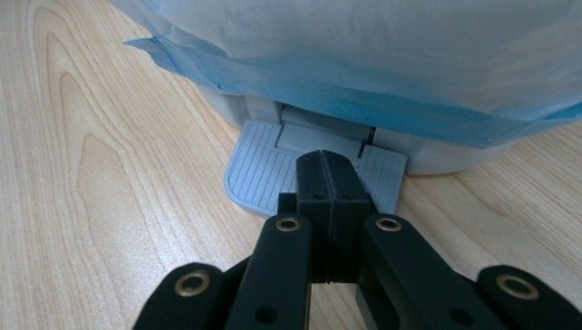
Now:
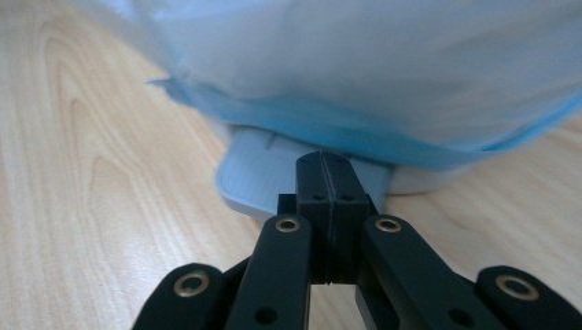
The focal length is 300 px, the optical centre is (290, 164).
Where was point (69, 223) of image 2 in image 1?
[56, 206]
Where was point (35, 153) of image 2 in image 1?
[22, 131]
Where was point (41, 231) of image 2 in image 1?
[27, 215]
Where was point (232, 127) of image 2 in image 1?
[230, 98]
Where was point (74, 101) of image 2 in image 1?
[64, 74]
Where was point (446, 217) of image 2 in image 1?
[480, 202]
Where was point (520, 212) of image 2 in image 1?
[570, 196]
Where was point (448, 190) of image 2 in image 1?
[481, 170]
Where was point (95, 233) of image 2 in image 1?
[83, 217]
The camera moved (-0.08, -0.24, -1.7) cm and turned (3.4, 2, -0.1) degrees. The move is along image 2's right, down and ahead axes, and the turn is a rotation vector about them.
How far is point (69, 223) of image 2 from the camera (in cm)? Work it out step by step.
Same point in image 1: (56, 206)
Lens distortion: small
Without the rotation = (56, 206) rotated by (-3.4, -2, 0.1) degrees = (36, 225)
Shift in x = 36 - 69 = -33 px
Pixels from centre = 36 - 290 = -254 px
Depth = (focal length * move right - pixels from centre * move ahead) / shift = (300 * (-0.08) - (-254) * (-1.7)) / (-33) = (-24 - 431.8) / (-33) = -455.8 / (-33) = 13.8 cm
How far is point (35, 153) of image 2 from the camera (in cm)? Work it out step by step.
Same point in image 1: (22, 131)
Lens distortion: small
Without the rotation = (22, 131) rotated by (-3.4, -2, 0.1) degrees = (4, 148)
Shift in x = 4 - 35 = -31 px
Pixels from centre = 4 - 290 = -286 px
Depth = (focal length * move right - pixels from centre * move ahead) / shift = (300 * (-0.08) - (-286) * (-1.7)) / (-31) = (-24 - 486.2) / (-31) = -510.2 / (-31) = 16.5 cm
